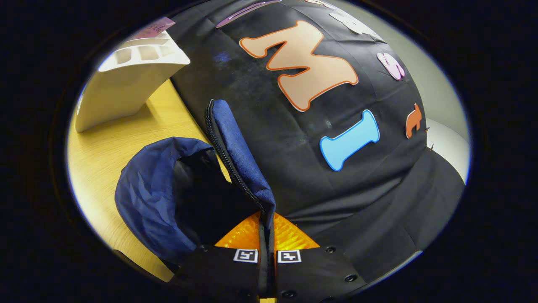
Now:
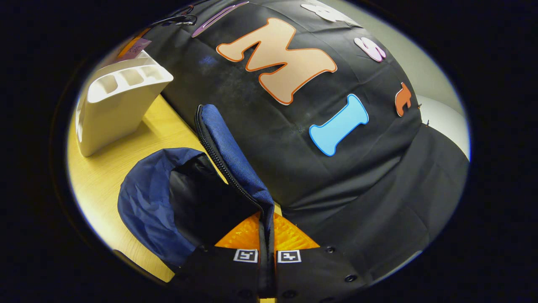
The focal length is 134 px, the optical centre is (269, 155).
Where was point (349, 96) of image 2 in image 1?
[365, 111]
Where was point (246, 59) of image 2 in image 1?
[268, 58]
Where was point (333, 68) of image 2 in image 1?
[355, 80]
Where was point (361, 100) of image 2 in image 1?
[375, 117]
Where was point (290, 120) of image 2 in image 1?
[302, 128]
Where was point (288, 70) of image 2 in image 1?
[310, 76]
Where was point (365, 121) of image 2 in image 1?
[376, 139]
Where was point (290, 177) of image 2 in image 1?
[291, 188]
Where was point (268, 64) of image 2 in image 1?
[290, 66]
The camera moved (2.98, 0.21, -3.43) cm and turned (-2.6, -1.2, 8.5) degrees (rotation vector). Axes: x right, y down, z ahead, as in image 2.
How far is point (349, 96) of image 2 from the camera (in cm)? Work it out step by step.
In image 1: (365, 111)
Lens distortion: too large to triangulate
Estimated depth ≈ 42.6 cm
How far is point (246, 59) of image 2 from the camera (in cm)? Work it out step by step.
In image 1: (268, 58)
Lens distortion: too large to triangulate
Estimated depth ≈ 36.2 cm
